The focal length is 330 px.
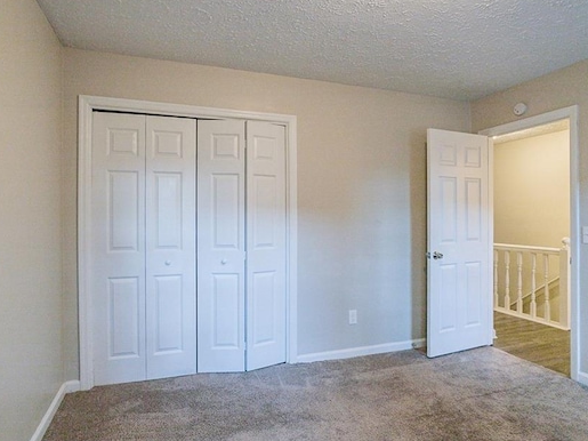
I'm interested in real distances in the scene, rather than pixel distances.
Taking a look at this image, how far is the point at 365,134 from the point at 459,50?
0.93 metres

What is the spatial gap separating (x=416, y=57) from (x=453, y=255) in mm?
1720

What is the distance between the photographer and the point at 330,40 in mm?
2133

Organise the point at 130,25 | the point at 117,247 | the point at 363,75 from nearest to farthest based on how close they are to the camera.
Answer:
the point at 130,25
the point at 117,247
the point at 363,75

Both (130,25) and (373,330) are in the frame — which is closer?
(130,25)

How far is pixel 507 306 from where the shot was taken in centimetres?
443

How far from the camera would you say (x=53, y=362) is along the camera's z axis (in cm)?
198

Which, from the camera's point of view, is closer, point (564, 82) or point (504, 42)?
point (504, 42)

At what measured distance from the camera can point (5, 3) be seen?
4.35ft

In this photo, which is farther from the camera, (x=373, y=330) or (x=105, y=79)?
(x=373, y=330)

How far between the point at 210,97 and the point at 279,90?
1.87 feet

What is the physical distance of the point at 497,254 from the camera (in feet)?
15.5

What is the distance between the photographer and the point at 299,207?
2.75m

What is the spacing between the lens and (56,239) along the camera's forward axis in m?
2.04

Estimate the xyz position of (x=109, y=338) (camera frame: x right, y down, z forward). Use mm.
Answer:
(-1332, 846, 2314)

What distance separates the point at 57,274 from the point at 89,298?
29cm

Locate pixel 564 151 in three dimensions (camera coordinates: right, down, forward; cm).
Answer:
(344, -89, 435)

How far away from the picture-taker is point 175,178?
243cm

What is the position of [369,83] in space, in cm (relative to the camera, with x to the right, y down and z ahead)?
(66, -120, 290)

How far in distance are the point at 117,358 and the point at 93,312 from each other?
382 millimetres

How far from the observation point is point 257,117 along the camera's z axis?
8.50 ft

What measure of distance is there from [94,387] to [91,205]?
4.20ft

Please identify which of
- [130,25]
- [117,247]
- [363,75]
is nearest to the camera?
[130,25]
